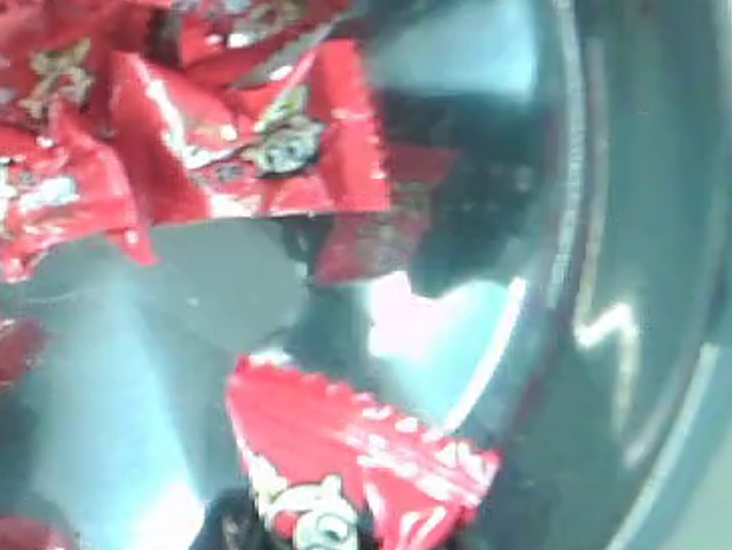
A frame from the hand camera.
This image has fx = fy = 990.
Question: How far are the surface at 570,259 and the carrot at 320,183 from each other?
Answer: Not in frame.

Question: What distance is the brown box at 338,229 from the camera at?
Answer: Not found.

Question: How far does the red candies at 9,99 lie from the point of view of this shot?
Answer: 14.7 cm.

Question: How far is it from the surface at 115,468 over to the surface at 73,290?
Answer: 3.7 cm.

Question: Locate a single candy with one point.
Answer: 357,490

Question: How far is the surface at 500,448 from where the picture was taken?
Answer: 17.7 cm.

